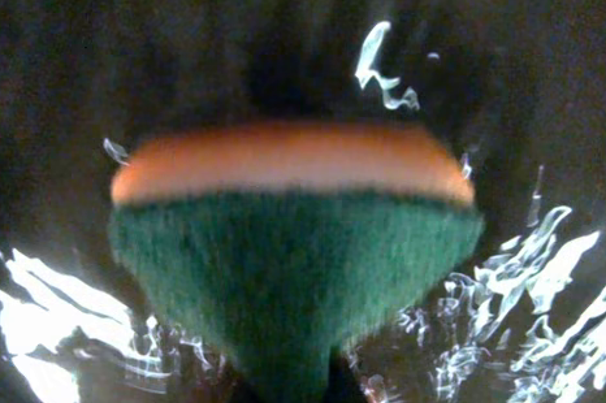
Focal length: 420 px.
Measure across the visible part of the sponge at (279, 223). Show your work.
Real size ≈ 5.7 cm
Opposite edges: (181, 328), (374, 124)
Size in pixels = √((374 - 181)² + (328 - 124)²) = 281 px
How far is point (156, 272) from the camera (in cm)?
8.5
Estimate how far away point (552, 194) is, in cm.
8.6
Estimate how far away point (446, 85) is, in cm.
7.8
